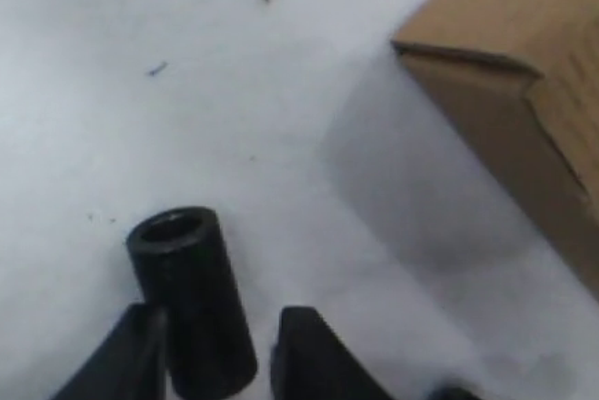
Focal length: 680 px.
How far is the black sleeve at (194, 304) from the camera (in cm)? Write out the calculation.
Real size ≈ 3.5 cm
Opposite edges: (166, 212), (224, 398)
Size in pixels = √((224 - 166)² + (398 - 212)²) = 195 px
Depth = focal length · real size / size in pixels = 680 · 3.5 / 195 = 12.2 cm
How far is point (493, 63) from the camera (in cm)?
10.7
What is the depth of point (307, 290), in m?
0.143
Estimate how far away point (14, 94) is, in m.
0.119
